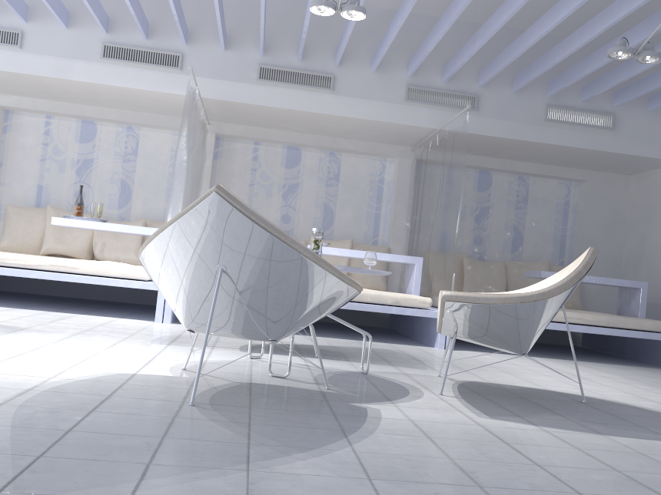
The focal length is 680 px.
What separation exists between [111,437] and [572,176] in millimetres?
6919

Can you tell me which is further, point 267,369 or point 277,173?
point 277,173

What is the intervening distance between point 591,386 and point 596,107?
3.67m

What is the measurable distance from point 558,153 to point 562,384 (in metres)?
3.75

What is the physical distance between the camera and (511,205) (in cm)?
781

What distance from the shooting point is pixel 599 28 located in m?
4.93

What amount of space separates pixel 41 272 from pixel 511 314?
3625mm

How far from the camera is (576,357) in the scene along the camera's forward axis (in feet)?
19.8

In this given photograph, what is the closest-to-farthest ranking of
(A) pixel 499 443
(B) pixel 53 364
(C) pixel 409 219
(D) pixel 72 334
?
(A) pixel 499 443 → (B) pixel 53 364 → (D) pixel 72 334 → (C) pixel 409 219

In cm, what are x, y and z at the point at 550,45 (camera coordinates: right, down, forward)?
(216, -198, 667)

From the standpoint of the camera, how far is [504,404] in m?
2.98

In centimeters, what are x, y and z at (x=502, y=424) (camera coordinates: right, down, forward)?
(64, 66, 251)

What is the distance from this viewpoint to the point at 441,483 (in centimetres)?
166

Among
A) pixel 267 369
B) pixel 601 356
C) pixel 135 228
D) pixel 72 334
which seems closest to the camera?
pixel 267 369

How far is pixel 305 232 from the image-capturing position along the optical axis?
7.55 metres

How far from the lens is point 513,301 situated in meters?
2.93

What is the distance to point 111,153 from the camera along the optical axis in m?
7.35

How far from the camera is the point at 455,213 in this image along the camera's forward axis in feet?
18.2

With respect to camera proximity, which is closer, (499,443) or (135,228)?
(499,443)

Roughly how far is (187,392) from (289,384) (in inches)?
21.9

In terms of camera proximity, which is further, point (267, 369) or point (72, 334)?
point (72, 334)

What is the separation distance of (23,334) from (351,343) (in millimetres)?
2326

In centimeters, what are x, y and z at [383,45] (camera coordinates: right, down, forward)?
(46, -172, 584)
